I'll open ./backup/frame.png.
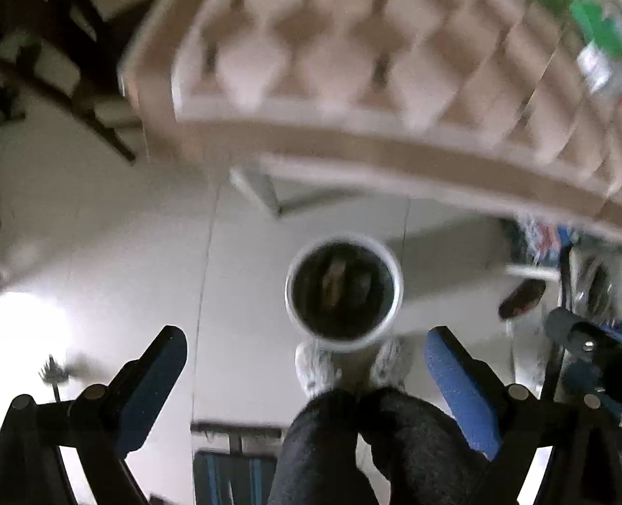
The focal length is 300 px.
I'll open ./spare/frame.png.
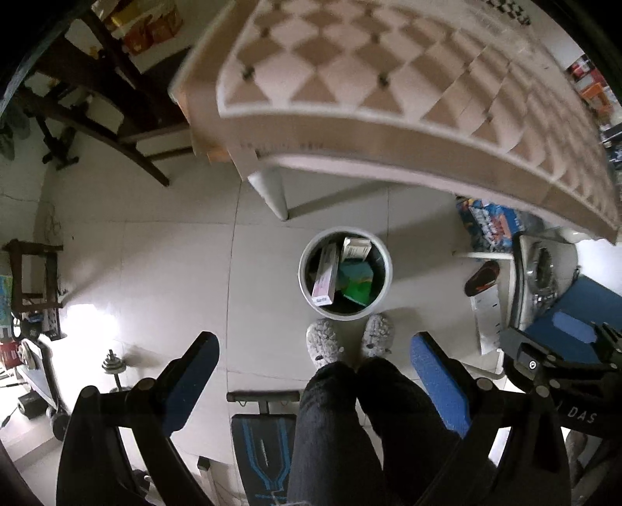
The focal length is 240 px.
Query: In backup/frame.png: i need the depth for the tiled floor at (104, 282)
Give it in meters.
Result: Looks like 0.863 m.
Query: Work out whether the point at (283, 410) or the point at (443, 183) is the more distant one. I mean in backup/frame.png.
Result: The point at (283, 410) is farther.
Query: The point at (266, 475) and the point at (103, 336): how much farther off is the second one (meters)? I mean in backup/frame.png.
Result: Estimated 0.114 m.
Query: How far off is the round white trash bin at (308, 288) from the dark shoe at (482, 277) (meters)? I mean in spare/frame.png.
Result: The distance is about 0.786 m.
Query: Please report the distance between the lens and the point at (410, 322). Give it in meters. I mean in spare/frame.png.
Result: 0.859 m or so.
